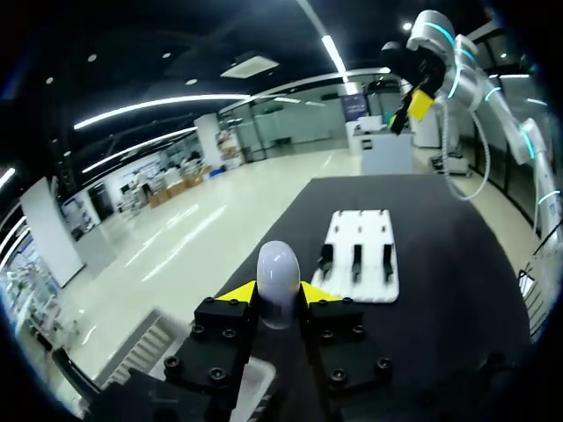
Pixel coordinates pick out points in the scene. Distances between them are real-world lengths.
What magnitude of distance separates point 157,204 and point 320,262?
5.88 meters

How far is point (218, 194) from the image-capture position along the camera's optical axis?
12.473 ft

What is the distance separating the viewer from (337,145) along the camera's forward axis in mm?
4752

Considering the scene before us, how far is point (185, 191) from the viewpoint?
201.19 inches

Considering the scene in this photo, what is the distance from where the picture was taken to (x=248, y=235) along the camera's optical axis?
207.5 cm

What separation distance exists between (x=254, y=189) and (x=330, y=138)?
9.159ft

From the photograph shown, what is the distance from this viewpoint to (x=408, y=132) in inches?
77.66

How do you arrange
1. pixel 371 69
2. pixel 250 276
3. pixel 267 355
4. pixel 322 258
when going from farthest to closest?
1. pixel 371 69
2. pixel 250 276
3. pixel 322 258
4. pixel 267 355

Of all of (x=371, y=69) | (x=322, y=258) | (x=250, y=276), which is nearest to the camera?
(x=322, y=258)

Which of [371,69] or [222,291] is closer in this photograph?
[222,291]

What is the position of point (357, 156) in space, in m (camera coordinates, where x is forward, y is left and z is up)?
(3.772, -1.623, 1.299)

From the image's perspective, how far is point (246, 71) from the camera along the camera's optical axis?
9.753ft

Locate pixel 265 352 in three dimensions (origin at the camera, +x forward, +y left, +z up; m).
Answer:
(0.220, 0.029, -0.208)

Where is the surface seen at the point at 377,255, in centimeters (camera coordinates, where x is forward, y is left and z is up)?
(33.9, -19.0, -8.4)

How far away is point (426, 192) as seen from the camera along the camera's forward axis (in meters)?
0.51

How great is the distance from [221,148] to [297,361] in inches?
251.49

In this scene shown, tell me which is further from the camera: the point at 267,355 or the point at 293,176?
the point at 293,176

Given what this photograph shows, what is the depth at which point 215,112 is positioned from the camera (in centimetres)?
551.7

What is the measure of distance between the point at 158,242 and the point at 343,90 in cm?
547.1

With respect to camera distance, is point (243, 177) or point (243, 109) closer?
point (243, 177)

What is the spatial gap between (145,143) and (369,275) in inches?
268.80

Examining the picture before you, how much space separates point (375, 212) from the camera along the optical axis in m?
0.48

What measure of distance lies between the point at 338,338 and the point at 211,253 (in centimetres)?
205.8
